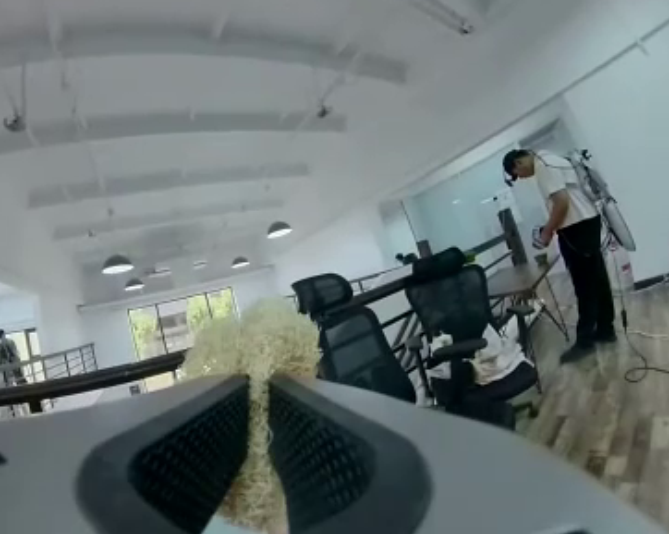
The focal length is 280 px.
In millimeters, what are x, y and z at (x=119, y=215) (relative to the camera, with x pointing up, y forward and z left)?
(960, 4327, 4216)

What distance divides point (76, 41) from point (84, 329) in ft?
20.451

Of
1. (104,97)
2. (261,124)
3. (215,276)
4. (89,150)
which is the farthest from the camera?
(215,276)

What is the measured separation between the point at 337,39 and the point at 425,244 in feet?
9.997

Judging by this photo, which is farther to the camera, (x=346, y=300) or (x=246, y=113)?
(x=246, y=113)

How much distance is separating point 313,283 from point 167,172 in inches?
165.27

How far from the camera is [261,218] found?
263.39 inches

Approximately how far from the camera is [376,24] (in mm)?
2551

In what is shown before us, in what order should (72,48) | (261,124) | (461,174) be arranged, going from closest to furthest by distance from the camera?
(72,48), (261,124), (461,174)

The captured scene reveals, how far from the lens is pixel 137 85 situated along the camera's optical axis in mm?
2109

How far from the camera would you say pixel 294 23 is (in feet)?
7.193

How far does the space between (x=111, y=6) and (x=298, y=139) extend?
3525mm

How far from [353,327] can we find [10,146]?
13.807ft

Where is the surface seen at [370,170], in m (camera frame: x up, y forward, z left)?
(1.625, 4.666, -0.660)

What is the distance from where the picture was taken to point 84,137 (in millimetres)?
2217

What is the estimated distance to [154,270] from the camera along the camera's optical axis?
5.588m

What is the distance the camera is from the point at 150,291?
558.9 centimetres

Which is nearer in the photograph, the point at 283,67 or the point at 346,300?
the point at 346,300

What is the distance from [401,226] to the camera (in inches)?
224.73

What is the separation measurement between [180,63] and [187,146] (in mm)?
1627

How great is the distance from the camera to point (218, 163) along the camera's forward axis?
14.406ft

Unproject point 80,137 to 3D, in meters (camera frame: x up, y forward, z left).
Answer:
(1.553, 2.213, 3.028)

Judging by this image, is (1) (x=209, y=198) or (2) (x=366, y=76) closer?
(2) (x=366, y=76)
